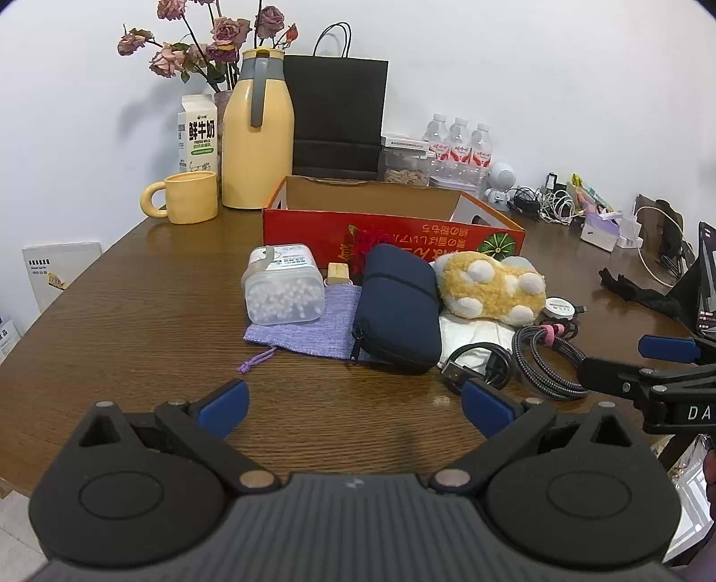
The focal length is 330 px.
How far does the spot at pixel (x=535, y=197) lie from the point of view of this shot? About 806 millimetres
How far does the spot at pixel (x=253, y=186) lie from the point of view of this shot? About 561 millimetres
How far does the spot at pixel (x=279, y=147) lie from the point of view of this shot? About 549 millimetres
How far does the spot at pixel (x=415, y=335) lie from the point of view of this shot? About 239 millimetres
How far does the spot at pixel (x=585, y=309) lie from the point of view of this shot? About 347 millimetres
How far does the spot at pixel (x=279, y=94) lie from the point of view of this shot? About 510 millimetres
